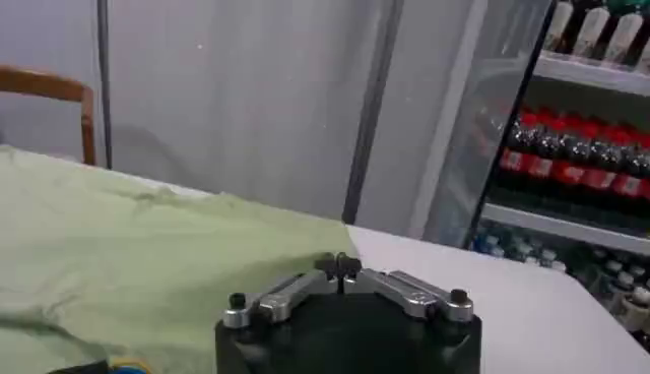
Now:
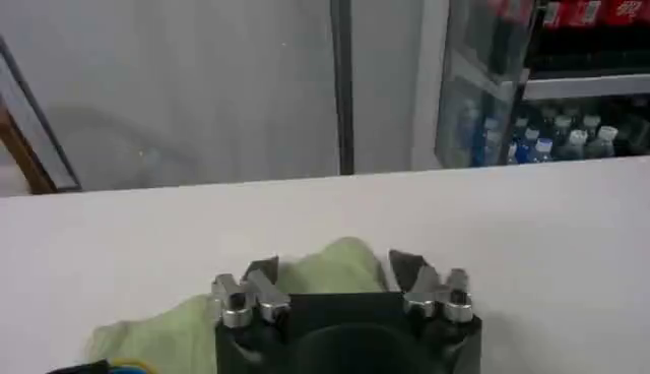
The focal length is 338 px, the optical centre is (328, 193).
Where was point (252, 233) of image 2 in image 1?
[246, 227]
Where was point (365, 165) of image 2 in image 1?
hidden
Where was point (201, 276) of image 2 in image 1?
[209, 238]
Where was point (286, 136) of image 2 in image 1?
[299, 202]
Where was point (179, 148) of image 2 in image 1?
[206, 186]
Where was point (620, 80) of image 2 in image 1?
[566, 224]
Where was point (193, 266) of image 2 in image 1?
[206, 232]
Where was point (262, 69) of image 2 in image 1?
[296, 143]
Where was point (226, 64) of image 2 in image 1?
[269, 131]
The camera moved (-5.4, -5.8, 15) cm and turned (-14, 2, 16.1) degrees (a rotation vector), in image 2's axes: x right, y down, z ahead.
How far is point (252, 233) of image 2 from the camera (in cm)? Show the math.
Same point in image 1: (246, 227)
Lens distortion: small
Corrected for the turn = (246, 227) rotated by (14, -2, -16.1) degrees = (235, 168)
Disparity in y = 168 - 233 = -65 px
Pixels from centre = 168 - 193 = -25 px
Depth = (focal length × move down - pixels from centre × move ahead) / disparity = (338 × (-5.8) - (-25) × 15) / (-65) = (-1960.4 - (-375)) / (-65) = -1585.4 / (-65) = 24.4 cm
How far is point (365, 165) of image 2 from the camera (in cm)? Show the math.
Same point in image 1: hidden, so can't triangulate
Depth by eye ≈ 151.2 cm
